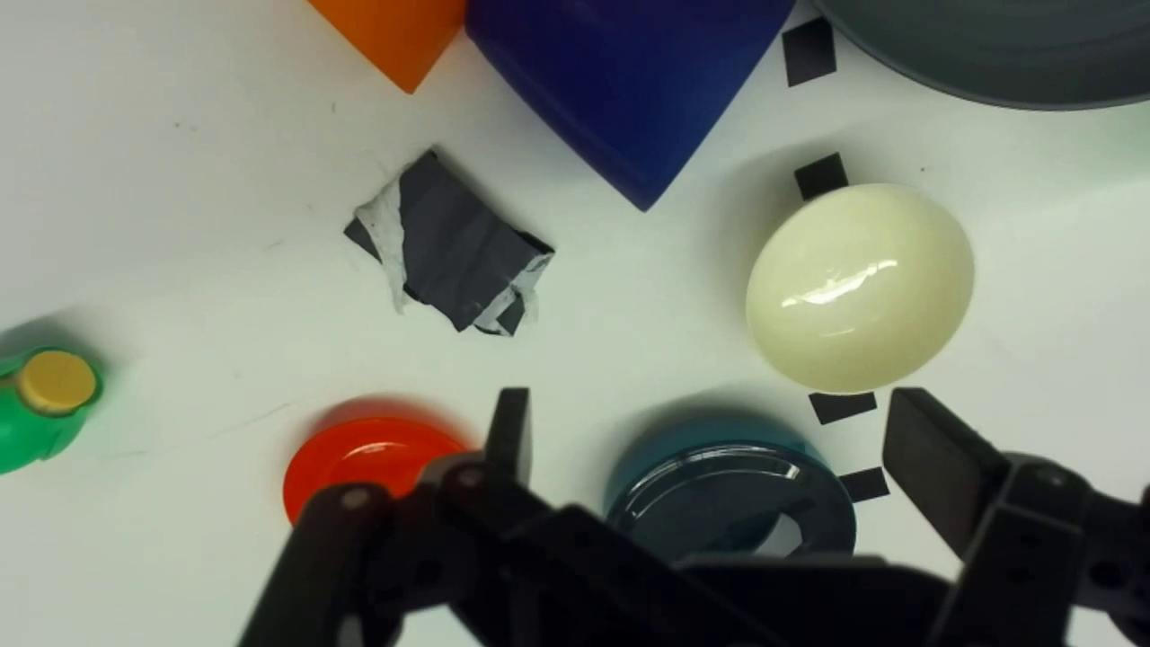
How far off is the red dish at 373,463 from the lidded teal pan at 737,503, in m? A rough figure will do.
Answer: ~0.16 m
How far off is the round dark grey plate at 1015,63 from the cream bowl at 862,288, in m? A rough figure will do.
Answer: ~0.09 m
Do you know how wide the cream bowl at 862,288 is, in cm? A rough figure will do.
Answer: ~8 cm
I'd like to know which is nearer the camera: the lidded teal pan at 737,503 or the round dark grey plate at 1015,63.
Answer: The round dark grey plate
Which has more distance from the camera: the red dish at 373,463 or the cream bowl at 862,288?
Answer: The red dish
